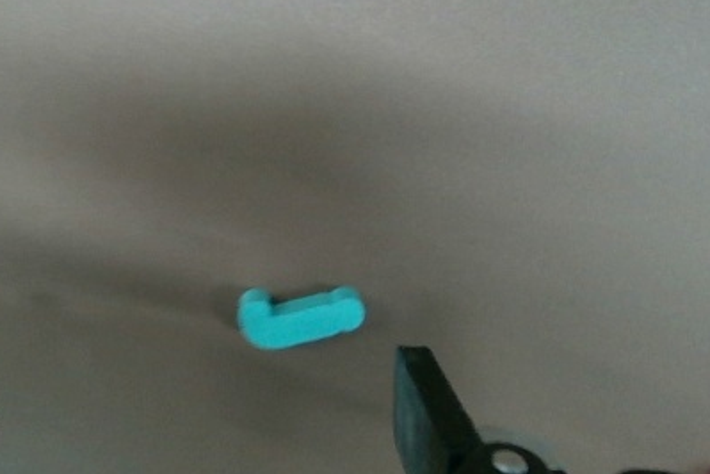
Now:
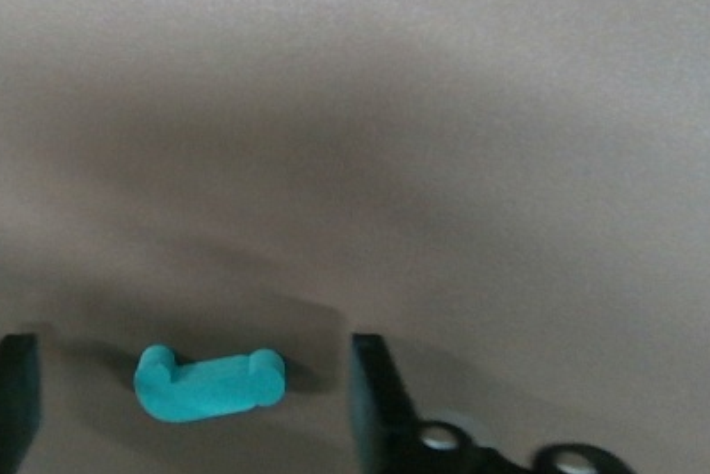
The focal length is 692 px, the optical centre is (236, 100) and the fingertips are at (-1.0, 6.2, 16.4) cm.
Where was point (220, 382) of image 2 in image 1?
[309, 314]
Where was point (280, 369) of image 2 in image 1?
[358, 302]
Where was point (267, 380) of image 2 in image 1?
[349, 311]
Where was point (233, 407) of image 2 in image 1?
[322, 333]
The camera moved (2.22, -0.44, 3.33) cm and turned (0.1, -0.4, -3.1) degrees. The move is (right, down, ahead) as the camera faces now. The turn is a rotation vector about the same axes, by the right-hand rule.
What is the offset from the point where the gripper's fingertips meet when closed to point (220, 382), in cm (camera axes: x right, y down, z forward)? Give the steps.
Same point in image 1: (309, 314)
Lens distortion: small
Corrected for the turn = (309, 314) rotated by (-0.1, 0.4, 3.1) degrees = (302, 319)
Parallax in x = 302 - 220 = 82 px
Pixels from centre = 302 - 236 = 66 px
Depth = (focal length * move right - pixels from centre * move ahead) / parallax = (692 * 2.22 - 66 * 3.33) / 82 = (1536.24 - 219.78) / 82 = 1316.46 / 82 = 16.1 cm
Right of the camera = (x - centre x) * depth / focal length = (220 - 236) * 16.1 / 692 = -0.4 cm
Down from the camera = (y - centre y) * depth / focal length = (382 - 100) * 16.1 / 692 = 6.6 cm
From the fingertips = (right, down, depth) - fingertips = (-0.4, 6.6, 16.1) - (-1.0, 6.2, 16.4) = (0.6, 0.4, -0.3) cm
Between the fingers? yes
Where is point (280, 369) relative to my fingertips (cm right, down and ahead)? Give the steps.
Same point in image 1: (358, 302)
Lens distortion: small
Corrected for the turn = (358, 302) rotated by (-0.1, 0.4, 3.1) degrees = (352, 310)
Parallax in x = 352 - 280 = 72 px
Pixels from centre = 352 - 236 = 116 px
Depth = (focal length * move right - pixels from centre * move ahead) / parallax = (692 * 2.22 - 116 * 3.33) / 72 = (1536.24 - 386.28) / 72 = 1149.96 / 72 = 16.0 cm
Right of the camera = (x - centre x) * depth / focal length = (280 - 236) * 16.0 / 692 = 1.0 cm
Down from the camera = (y - centre y) * depth / focal length = (369 - 100) * 16.0 / 692 = 6.2 cm
From the fingertips = (right, down, depth) - fingertips = (1.0, 6.2, 16.0) - (-1.0, 6.2, 16.4) = (2.0, 0.0, -0.4) cm
Between the fingers? maybe
